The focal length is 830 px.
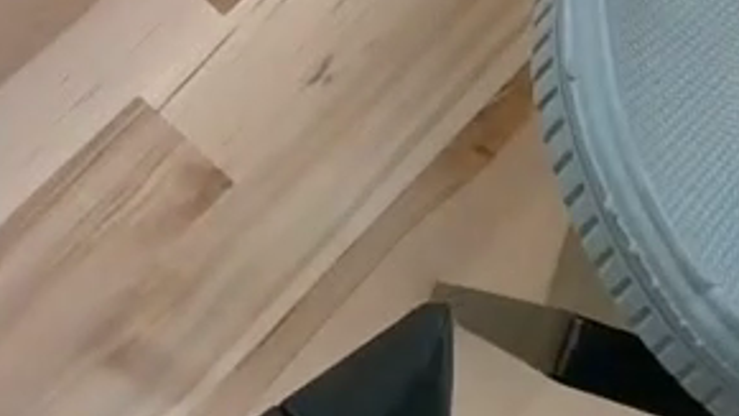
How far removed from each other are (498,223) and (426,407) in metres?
0.224

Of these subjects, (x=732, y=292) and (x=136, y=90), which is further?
(x=136, y=90)

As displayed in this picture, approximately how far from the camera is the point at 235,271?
301mm

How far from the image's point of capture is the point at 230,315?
300 millimetres

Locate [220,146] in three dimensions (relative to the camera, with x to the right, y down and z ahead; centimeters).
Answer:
(-5.0, -2.1, 30.3)

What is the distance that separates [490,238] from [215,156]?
10.1 cm

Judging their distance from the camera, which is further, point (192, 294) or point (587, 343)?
point (192, 294)

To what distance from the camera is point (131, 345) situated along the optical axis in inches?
11.75

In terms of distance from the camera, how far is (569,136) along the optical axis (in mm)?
126

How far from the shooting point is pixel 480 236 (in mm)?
305

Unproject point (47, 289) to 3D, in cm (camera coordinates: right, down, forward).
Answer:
(-10.3, 2.7, 29.9)

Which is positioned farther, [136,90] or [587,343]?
[136,90]

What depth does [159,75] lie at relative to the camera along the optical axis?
30.4 cm

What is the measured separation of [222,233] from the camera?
0.302m

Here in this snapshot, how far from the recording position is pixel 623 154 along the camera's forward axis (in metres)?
0.121

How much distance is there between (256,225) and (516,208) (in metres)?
0.093

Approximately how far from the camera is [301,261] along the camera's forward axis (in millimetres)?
302

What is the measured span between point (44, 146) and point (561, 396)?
19.9 cm

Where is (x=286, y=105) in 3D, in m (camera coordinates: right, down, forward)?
(-0.028, -0.036, 0.305)

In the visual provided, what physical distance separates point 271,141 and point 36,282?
8.8cm

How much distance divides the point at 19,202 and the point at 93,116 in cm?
3.7
